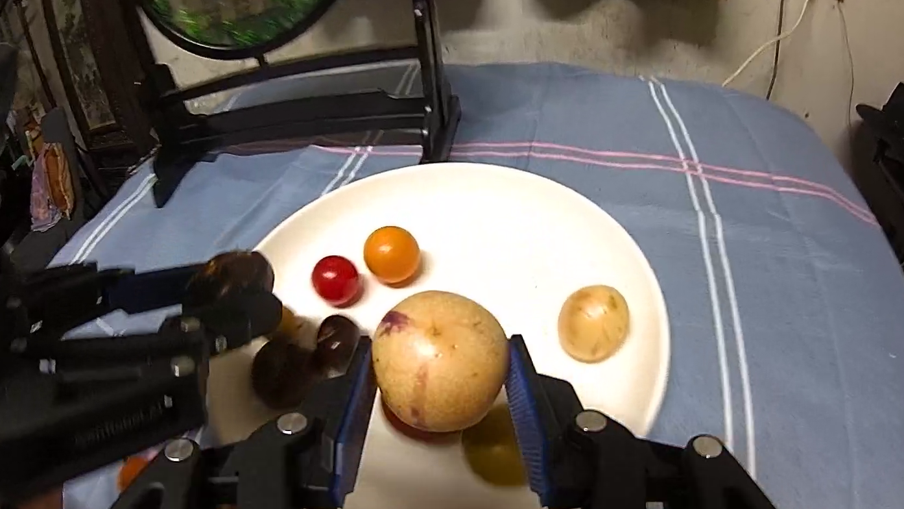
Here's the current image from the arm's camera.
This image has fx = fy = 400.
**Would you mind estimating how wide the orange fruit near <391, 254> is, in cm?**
about 3.8 centimeters

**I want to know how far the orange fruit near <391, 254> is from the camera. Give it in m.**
about 0.236 meters

